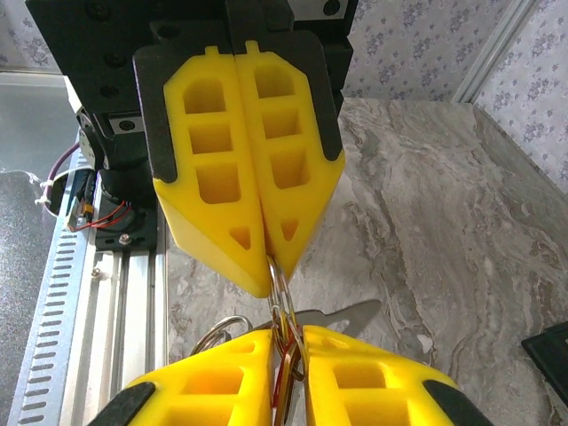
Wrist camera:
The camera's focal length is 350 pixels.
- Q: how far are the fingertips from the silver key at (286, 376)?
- 0.4 inches
